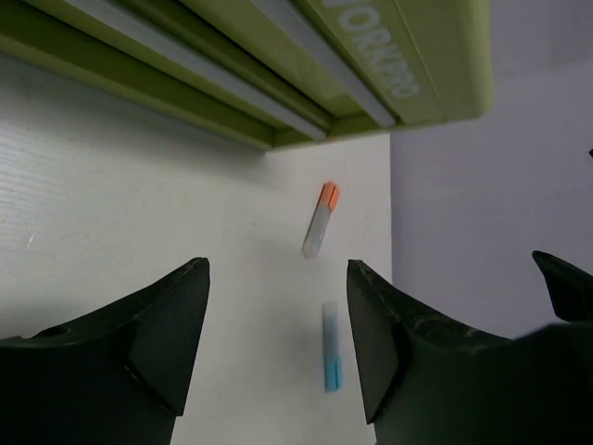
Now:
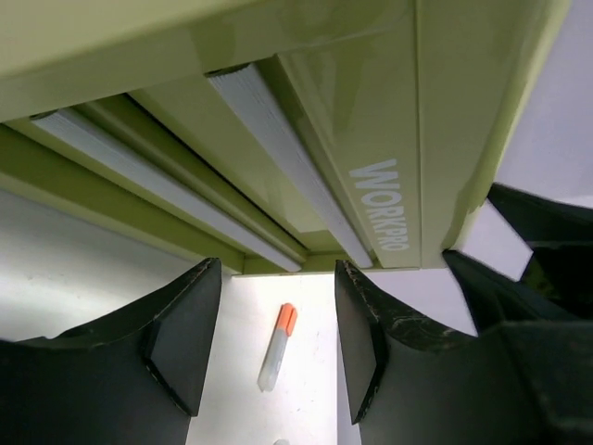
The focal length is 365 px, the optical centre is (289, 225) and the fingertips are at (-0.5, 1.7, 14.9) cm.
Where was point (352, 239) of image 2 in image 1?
[366, 94]
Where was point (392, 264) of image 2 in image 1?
[415, 119]
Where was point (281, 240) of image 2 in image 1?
[304, 107]
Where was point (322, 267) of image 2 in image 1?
[347, 132]
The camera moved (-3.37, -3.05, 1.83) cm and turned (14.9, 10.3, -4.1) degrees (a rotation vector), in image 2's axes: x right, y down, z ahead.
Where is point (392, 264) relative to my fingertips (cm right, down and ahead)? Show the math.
Match in image 1: (415, 119)
Lens distortion: small
Corrected for the turn = (415, 119) rotated by (-14.9, -10.3, 4.1) degrees = (345, 225)
Disparity in x = 345 - 392 = -47 px
Pixels from centre = 345 - 289 = 56 px
Depth = (focal length × move right - pixels from centre × move ahead) / disparity = (365 × (-3.37) - 56 × 1.83) / (-47) = (-1230.05 - 102.48) / (-47) = -1332.53 / (-47) = 28.4 cm
Right of the camera = (x - centre x) × depth / focal length = (392 - 289) × 28.4 / 365 = 8.0 cm
Down from the camera = (y - centre y) × depth / focal length = (264 - 225) × 28.4 / 365 = 3.0 cm
From the fingertips = (right, down, depth) - fingertips = (8.0, 3.0, 28.4) - (-0.5, 1.7, 14.9) = (8.5, 1.3, 13.5) cm
Would the fingertips close on that exact spot? no
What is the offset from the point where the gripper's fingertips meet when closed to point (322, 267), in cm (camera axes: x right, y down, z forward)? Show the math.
Match in image 1: (347, 132)
Lens distortion: small
Corrected for the turn = (347, 132) rotated by (-14.9, -10.3, 4.1) degrees = (283, 231)
Disparity in x = 283 - 322 = -39 px
Pixels from centre = 283 - 289 = -6 px
Depth = (focal length × move right - pixels from centre × move ahead) / disparity = (365 × (-3.37) - (-6) × 1.83) / (-39) = (-1230.05 - (-10.98)) / (-39) = -1219.07 / (-39) = 31.3 cm
Right of the camera = (x - centre x) × depth / focal length = (322 - 289) × 31.3 / 365 = 2.8 cm
Down from the camera = (y - centre y) × depth / focal length = (267 - 225) × 31.3 / 365 = 3.6 cm
From the fingertips = (right, down, depth) - fingertips = (2.8, 3.6, 31.3) - (-0.5, 1.7, 14.9) = (3.3, 1.9, 16.4) cm
Would the fingertips close on that exact spot? no
